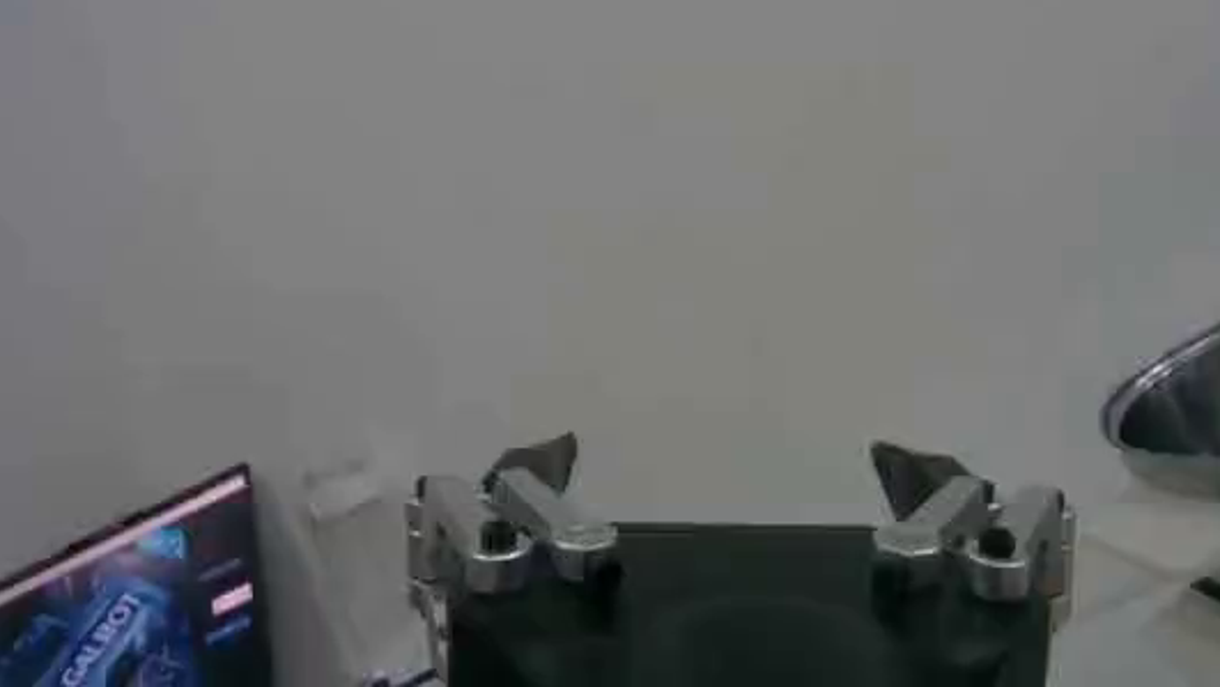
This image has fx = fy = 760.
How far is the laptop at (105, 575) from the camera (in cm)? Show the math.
Physical size: about 25.4 cm
Edge pixels: (12, 575), (260, 575)
Apparent size = 260 - 12 = 248 px
Distance from the camera = focal length * physical size / apparent size = 760 * 25.4 / 248 = 77.8 cm
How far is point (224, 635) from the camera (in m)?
0.741
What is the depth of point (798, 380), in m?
0.681
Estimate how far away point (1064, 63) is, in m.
0.664
